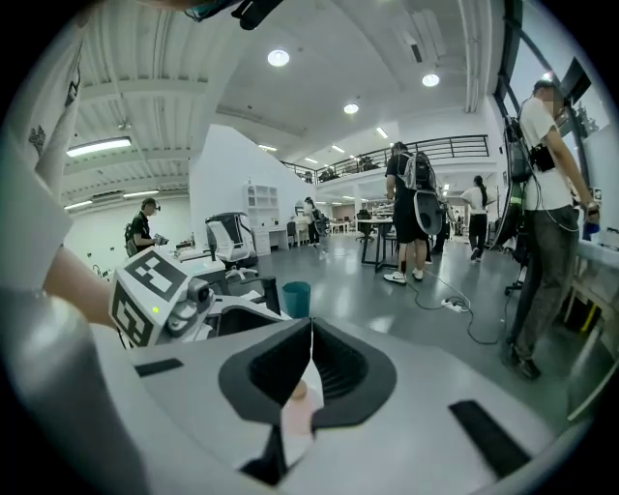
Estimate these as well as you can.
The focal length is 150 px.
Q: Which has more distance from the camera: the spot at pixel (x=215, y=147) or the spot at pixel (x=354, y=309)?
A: The spot at pixel (x=215, y=147)
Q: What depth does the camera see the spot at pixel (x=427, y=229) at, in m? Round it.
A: 1.2 meters
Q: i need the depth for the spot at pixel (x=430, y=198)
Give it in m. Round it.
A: 1.2 meters
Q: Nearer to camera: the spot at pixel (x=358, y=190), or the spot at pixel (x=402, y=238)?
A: The spot at pixel (x=402, y=238)
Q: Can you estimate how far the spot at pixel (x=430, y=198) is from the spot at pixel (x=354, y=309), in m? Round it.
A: 1.4 meters
